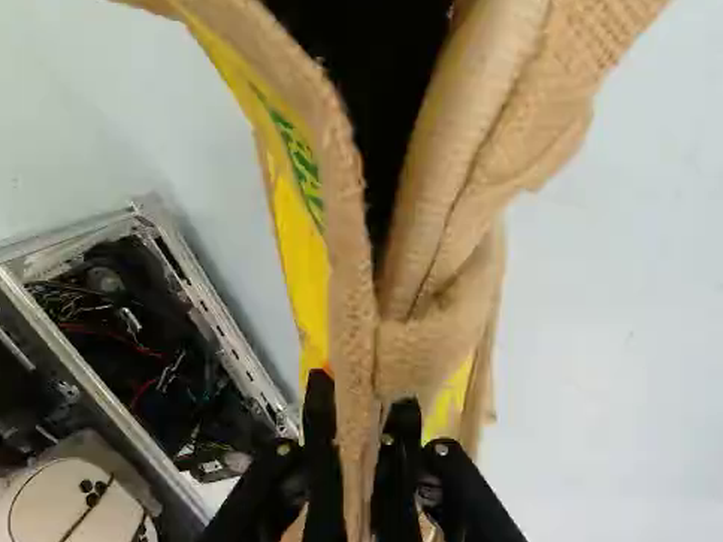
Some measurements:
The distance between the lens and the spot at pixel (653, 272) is 55.7 cm.
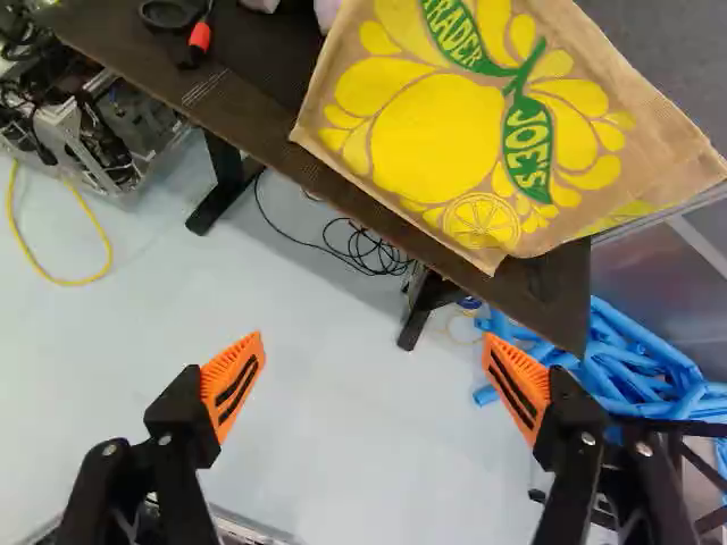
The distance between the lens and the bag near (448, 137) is 38.1 cm.
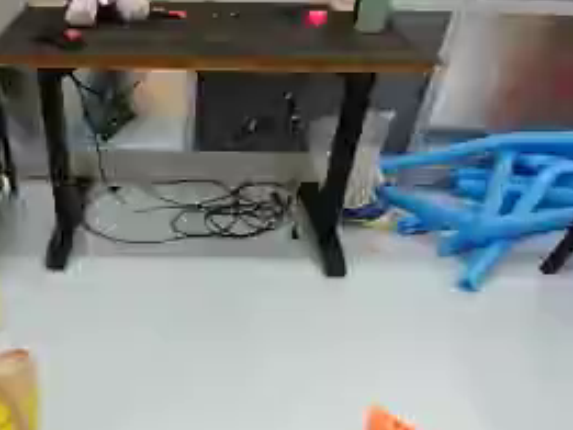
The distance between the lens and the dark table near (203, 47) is 140.4 cm.
